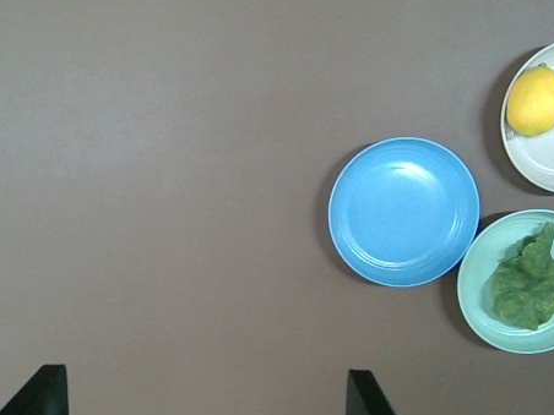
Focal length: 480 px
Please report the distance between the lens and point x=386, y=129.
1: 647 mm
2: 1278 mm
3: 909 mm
1
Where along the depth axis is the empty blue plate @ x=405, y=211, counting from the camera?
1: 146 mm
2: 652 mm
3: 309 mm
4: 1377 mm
2
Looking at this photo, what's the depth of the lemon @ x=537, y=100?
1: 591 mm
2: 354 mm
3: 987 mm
1
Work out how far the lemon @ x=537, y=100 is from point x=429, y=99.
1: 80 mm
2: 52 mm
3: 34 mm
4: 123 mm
4
